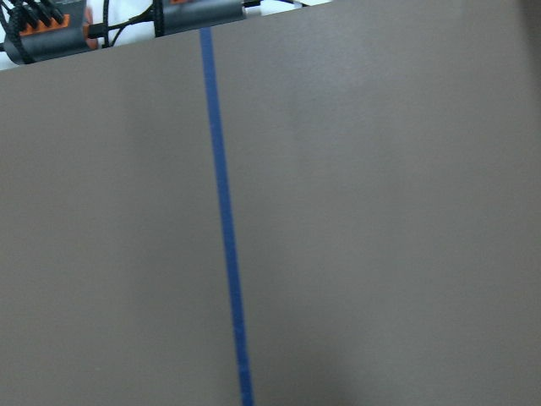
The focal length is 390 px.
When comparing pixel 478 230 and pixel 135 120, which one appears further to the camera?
pixel 135 120

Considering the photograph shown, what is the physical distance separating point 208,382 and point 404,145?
0.814ft

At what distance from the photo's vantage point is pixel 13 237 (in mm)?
340

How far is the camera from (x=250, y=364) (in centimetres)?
31.4

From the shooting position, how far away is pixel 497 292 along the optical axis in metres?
0.30

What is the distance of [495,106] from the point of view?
1.007ft

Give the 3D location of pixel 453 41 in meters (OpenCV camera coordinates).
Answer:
(0.146, -0.128, 0.313)

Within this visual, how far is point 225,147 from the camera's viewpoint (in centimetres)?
32.7

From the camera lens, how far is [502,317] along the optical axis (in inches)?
11.73

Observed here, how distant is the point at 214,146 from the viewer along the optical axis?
32.7 centimetres

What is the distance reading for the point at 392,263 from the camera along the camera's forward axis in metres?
0.31

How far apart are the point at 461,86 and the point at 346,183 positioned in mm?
119

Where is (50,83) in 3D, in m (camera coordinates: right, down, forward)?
(-0.195, -0.105, 0.345)

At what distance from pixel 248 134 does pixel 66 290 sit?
0.20 metres

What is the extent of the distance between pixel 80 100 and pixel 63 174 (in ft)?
0.22

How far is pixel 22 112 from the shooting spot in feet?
1.13

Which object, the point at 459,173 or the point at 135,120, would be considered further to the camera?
the point at 135,120

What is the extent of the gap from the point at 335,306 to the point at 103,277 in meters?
0.19

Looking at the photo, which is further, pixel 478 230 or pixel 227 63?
pixel 227 63

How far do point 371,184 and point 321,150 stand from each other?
0.160 ft

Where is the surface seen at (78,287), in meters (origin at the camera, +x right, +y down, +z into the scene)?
(-0.164, 0.072, 0.331)
